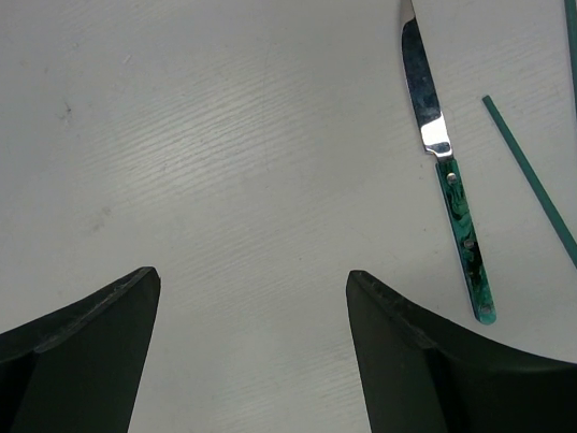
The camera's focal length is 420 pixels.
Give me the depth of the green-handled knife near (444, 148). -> Close to 29.4 centimeters.
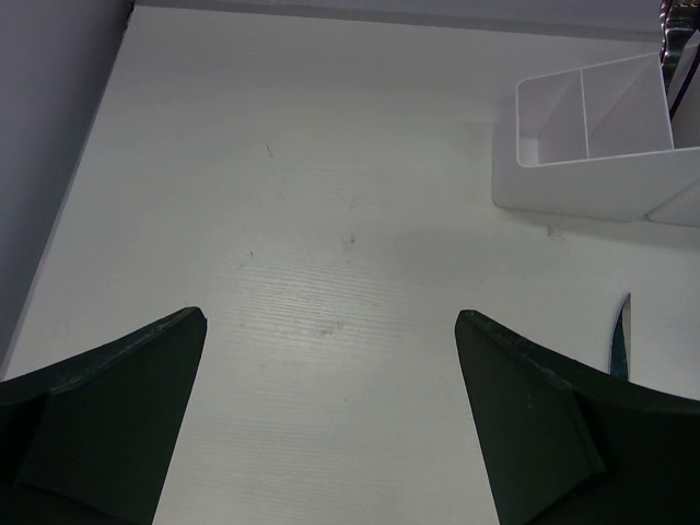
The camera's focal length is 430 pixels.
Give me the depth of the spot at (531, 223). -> Close to 41.1 centimeters.
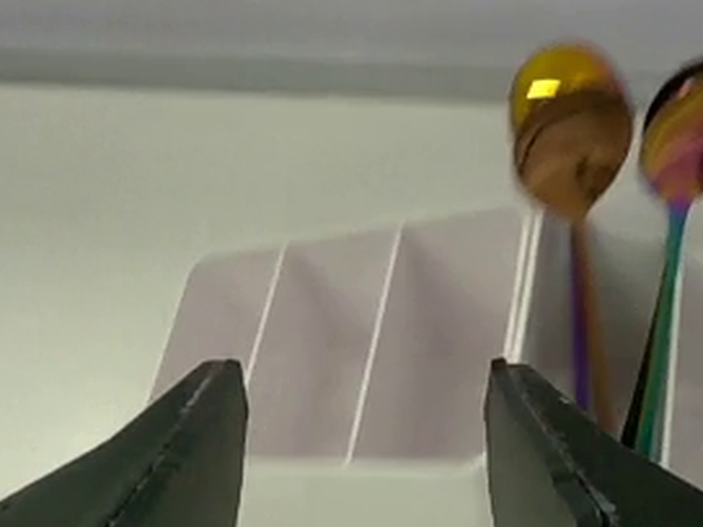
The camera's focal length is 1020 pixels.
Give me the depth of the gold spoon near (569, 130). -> Close to 30.4 centimeters.
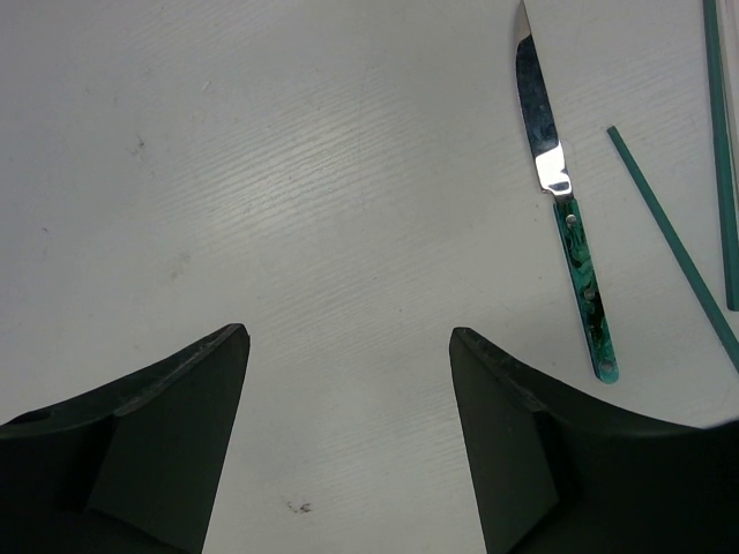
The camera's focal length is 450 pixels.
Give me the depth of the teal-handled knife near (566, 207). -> Close to 27.3 centimeters.
